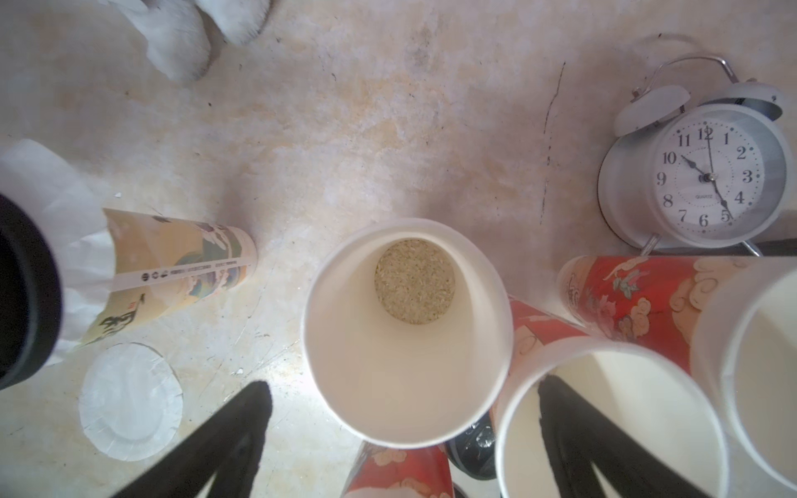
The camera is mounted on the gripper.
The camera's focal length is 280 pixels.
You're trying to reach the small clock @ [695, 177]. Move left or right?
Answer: Right.
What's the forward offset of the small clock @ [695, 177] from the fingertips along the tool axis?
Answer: 0.156 m.
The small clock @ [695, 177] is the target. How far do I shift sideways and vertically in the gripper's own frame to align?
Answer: Right: 0.229 m, up: 0.035 m.
